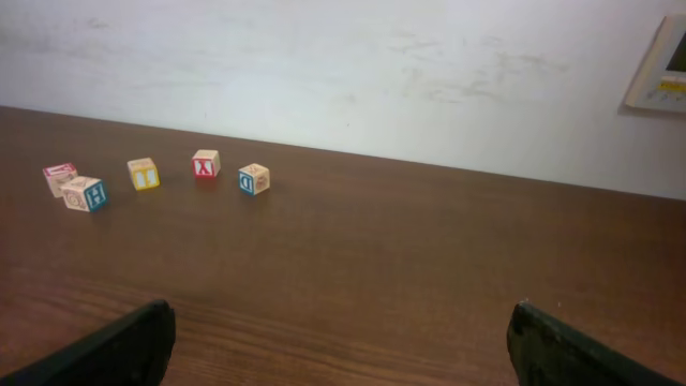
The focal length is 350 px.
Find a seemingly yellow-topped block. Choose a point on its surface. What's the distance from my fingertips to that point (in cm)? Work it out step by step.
Where the fingertips would meet: at (339, 319), depth ≈ 9.5 cm
Seemingly yellow-topped block: at (142, 166), depth ≈ 46.3 cm
Forward = object depth - fingertip depth = 46.3 - 9.5 = 36.8 cm
Right of the fingertips ≈ -26.5 cm
Down from the fingertips ≈ -6.8 cm
Straight-line distance = sqrt(forward^2 + right^2 + down^2) = sqrt(36.8^2 + (-26.5)^2 + (-6.8)^2) = 45.9 cm
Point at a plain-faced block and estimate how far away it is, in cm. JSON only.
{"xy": [60, 173], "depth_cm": 43.1}
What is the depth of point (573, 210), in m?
0.52
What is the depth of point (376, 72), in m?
0.58
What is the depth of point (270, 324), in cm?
29.8
